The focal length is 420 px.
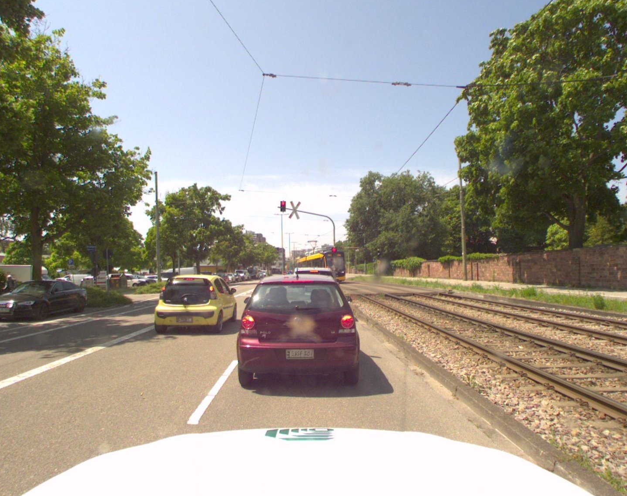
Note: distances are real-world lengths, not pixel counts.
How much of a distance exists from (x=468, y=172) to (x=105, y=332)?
79.1ft

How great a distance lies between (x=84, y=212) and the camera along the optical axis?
72.1 feet

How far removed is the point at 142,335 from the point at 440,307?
11120 mm

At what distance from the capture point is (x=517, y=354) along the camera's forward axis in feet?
25.1

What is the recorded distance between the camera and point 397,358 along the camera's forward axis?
7405 millimetres

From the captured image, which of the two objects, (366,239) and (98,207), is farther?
(366,239)

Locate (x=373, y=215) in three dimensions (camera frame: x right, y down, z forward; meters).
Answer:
(10.50, -5.64, 76.07)

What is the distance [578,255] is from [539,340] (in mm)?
17125

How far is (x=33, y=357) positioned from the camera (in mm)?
7385

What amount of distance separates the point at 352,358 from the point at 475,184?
2517 centimetres

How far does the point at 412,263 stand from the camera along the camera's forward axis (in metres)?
54.8

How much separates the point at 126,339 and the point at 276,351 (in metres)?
5.62

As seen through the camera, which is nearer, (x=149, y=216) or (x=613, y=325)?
(x=613, y=325)

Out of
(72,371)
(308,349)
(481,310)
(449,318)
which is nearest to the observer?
(308,349)

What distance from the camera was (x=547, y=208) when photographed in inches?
950

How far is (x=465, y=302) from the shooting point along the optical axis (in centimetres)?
1900

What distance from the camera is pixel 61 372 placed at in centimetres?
618

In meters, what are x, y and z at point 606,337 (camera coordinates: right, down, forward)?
(6.01, 1.84, 8.93)

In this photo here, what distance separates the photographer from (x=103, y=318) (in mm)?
14935

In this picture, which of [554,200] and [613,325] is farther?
[554,200]

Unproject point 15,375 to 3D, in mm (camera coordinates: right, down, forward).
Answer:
(-4462, 1872, 6013)

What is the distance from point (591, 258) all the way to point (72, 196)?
83.8 feet

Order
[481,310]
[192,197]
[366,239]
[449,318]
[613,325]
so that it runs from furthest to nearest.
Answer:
[366,239] → [192,197] → [481,310] → [449,318] → [613,325]
